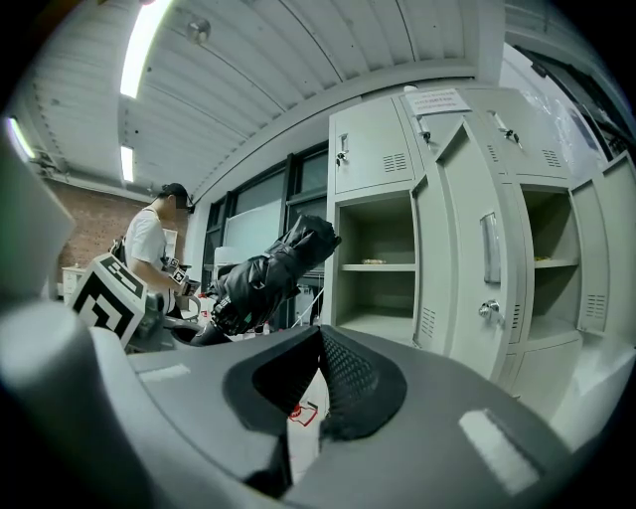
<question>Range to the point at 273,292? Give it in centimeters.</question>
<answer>16.9 cm</answer>
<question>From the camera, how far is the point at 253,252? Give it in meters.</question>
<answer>1.824 m</answer>
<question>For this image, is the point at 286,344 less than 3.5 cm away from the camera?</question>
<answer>no</answer>
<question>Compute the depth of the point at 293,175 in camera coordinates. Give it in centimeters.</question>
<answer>156.3 cm</answer>
